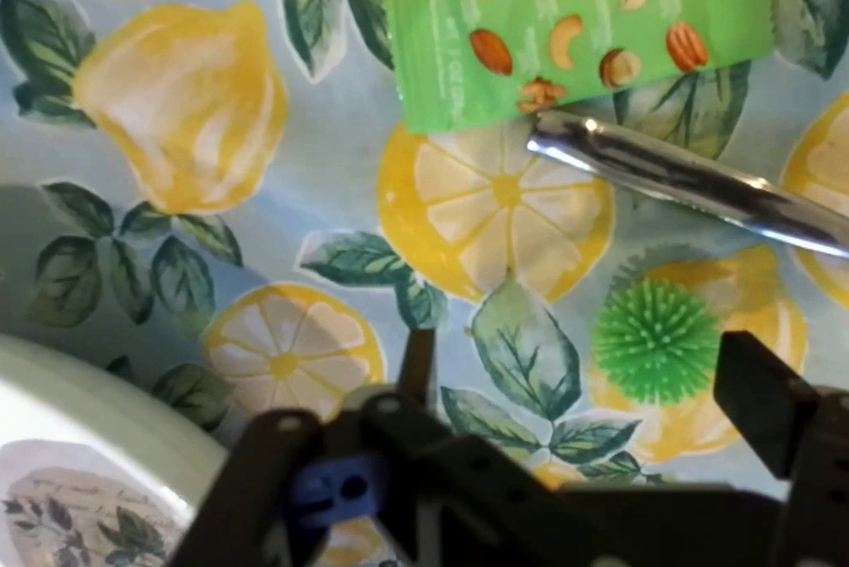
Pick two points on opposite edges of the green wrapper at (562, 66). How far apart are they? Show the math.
True size ≈ 9.4 cm
Opposite edges: (395, 66), (725, 66)
Size in the image = 725 − 395 = 330 px
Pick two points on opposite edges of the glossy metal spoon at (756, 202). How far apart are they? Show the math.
True size ≈ 1.5 cm
Opposite edges: (747, 229), (765, 180)
Size in the image = √((765 − 747)² + (229 − 180)²) = 52 px
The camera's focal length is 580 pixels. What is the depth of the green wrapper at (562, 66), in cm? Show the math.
Distance from the camera = focal length × true size ÷ size in the image = 580 × 9.4 ÷ 330 = 16.5 cm
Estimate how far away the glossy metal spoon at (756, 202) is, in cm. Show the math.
Distance from the camera = focal length × true size ÷ size in the image = 580 × 1.5 ÷ 52 = 16.7 cm
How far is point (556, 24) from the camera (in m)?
0.159
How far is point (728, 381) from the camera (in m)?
0.156
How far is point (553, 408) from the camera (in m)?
0.220
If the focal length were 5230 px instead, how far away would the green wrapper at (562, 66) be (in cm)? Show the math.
Distance from the camera = focal length × true size ÷ size in the image = 5230 × 9.4 ÷ 330 = 149.0 cm
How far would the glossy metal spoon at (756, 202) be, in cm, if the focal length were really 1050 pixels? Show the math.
Distance from the camera = focal length × true size ÷ size in the image = 1050 × 1.5 ÷ 52 = 30.3 cm
